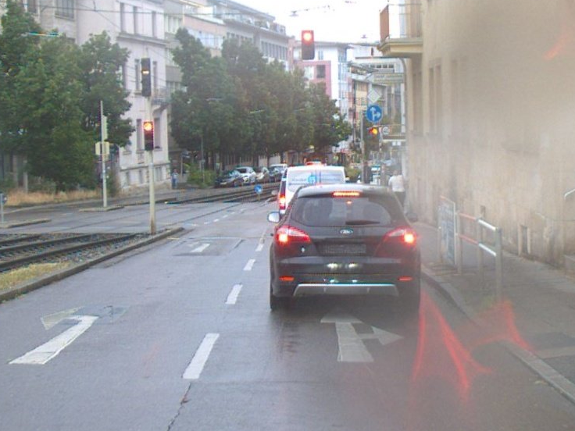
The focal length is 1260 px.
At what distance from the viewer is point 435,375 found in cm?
1066

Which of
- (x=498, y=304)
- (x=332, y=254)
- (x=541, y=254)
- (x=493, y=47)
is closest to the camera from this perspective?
(x=332, y=254)

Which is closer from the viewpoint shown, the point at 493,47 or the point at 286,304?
the point at 286,304

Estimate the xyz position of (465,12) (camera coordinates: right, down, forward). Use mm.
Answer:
(4074, -4457, 28630)

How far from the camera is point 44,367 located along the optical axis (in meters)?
11.1

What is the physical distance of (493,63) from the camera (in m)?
24.7

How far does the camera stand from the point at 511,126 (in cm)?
2291

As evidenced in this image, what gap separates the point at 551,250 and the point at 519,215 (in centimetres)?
279

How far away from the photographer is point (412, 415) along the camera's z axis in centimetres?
876

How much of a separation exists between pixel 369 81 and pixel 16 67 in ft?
114

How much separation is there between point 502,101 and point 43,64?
167 ft

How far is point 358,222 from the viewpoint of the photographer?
14.2 m

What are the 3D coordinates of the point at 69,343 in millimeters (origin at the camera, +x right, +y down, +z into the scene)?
(-2121, 1202, 12676)

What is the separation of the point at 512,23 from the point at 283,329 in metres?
10.6

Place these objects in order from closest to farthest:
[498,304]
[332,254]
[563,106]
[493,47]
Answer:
[332,254] → [498,304] → [563,106] → [493,47]

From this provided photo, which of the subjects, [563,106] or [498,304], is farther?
[563,106]

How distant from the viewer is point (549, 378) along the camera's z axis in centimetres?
1027

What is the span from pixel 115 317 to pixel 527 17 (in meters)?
9.43

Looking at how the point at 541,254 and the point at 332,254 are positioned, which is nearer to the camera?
the point at 332,254

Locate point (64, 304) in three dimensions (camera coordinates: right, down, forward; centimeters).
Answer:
(-287, 110, 1673)

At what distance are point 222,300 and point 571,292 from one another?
15.3 ft

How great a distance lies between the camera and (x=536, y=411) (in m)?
8.94

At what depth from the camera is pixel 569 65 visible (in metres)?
18.1
